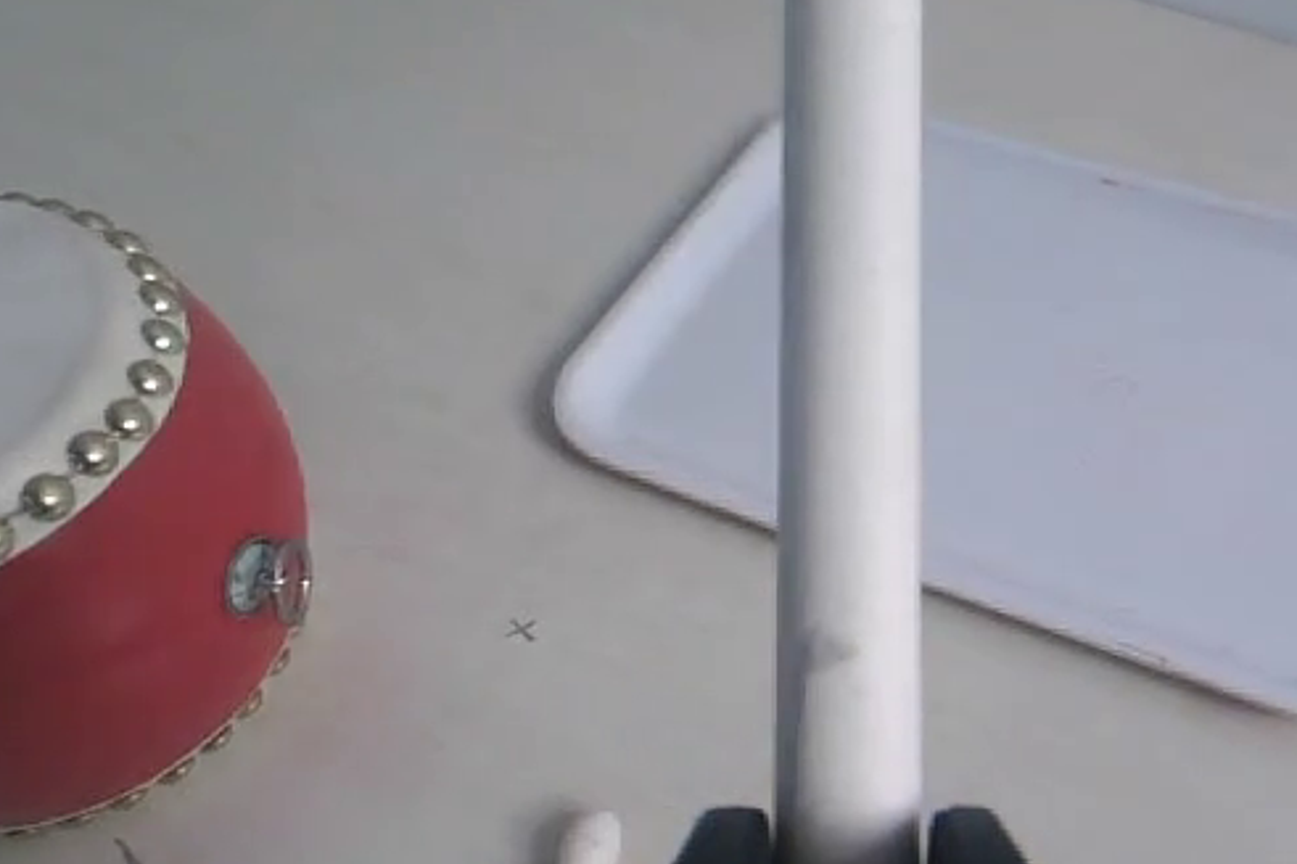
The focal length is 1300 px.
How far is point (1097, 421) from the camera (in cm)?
41.0
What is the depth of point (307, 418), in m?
0.418
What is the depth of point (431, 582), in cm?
37.6
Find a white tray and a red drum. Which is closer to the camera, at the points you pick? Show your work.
White tray: pixel (1187, 413), depth ≈ 41.2 cm
Red drum: pixel (117, 585), depth ≈ 27.7 cm
Comparison: 27.7 < 41.2
Answer: red drum
